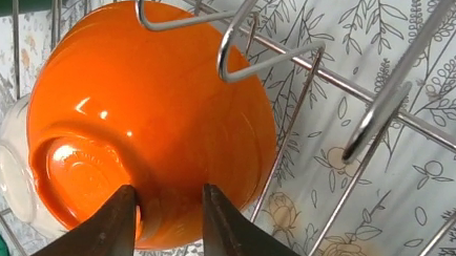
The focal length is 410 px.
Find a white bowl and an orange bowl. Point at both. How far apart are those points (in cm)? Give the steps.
White bowl: pixel (11, 155), depth ≈ 25.2 cm
Orange bowl: pixel (132, 106), depth ≈ 13.2 cm
Offset in the image plane ≈ 8.9 cm
Depth offset = 25.2 − 13.2 = 12.0 cm
Total distance = √(offset in the image plane² + depth offset²) = √(8.9² + 12.0²) = 14.9 cm
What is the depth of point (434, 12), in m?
0.129
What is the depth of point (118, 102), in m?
0.133
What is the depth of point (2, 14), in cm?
27.6
